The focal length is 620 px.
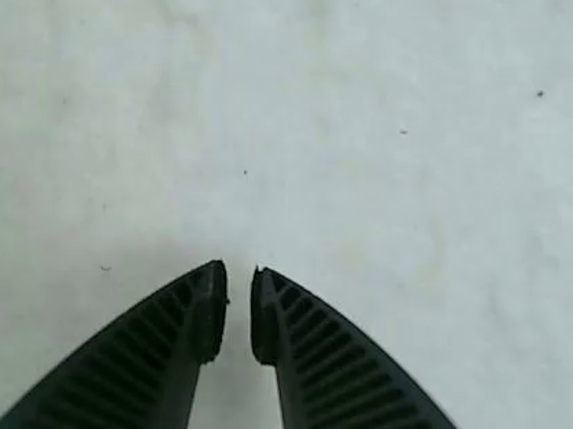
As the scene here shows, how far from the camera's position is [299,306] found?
0.406ft

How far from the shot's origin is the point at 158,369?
106mm

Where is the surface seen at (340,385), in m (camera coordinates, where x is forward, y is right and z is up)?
(0.101, 0.009, -0.028)

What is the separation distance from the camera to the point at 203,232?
16.2 cm

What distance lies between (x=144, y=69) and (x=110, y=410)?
101mm

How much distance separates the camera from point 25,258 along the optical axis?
0.16 m

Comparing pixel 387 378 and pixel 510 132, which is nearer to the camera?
pixel 387 378

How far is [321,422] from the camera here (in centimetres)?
9.4

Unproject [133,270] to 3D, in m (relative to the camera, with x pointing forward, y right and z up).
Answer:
(0.160, -0.040, -0.015)

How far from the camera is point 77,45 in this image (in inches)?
6.54

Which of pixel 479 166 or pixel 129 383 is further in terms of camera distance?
pixel 479 166

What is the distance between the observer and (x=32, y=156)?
16.3 centimetres

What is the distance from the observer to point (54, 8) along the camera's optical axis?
0.548ft

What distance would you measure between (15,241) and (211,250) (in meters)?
0.05

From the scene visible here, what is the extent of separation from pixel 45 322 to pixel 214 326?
0.185 feet

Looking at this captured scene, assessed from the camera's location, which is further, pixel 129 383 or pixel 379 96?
pixel 379 96

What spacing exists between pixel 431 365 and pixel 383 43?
87 millimetres

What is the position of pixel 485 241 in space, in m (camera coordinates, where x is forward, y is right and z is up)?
(0.165, 0.053, -0.007)

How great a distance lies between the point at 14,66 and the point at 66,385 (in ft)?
0.34

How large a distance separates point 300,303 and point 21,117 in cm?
9.5

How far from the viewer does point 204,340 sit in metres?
0.12
